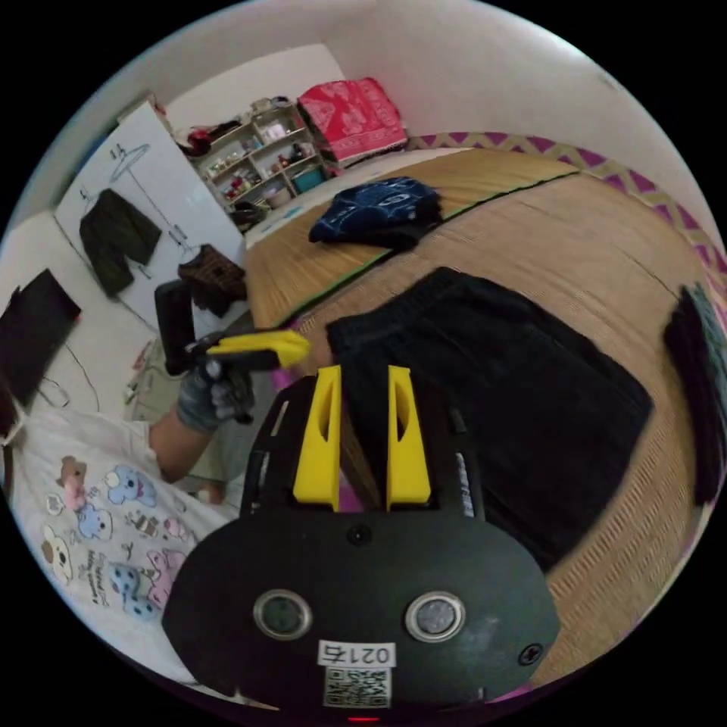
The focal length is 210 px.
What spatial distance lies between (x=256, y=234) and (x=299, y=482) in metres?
1.864

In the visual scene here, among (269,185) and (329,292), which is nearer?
(329,292)

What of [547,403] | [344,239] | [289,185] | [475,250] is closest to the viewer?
[547,403]

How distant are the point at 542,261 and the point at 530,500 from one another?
1.407 ft

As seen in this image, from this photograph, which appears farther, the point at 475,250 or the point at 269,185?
the point at 269,185

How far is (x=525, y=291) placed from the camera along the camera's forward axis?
29.6 cm

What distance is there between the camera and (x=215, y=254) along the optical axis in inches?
61.41

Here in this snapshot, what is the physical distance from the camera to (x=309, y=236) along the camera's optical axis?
2.057 feet

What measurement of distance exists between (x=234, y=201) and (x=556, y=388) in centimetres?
280.8

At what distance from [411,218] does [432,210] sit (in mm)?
76

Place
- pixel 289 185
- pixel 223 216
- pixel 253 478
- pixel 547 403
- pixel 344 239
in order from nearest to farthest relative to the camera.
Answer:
1. pixel 253 478
2. pixel 547 403
3. pixel 344 239
4. pixel 223 216
5. pixel 289 185

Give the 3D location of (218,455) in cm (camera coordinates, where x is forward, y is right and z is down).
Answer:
(128.1, -109.0, 64.0)

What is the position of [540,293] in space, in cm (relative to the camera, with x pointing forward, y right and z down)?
(28.4, 30.0, -12.9)

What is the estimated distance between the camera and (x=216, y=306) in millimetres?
1895

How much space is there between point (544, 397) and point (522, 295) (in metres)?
0.174

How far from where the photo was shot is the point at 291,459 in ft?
0.228

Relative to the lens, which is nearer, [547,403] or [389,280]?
[547,403]

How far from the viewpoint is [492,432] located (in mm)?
210

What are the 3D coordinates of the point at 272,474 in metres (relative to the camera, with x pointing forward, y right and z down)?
(0.064, -0.032, 0.036)

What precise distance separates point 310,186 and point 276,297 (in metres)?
2.420

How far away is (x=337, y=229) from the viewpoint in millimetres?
549

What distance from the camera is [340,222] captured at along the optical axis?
0.542 m

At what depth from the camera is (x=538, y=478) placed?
0.163 m
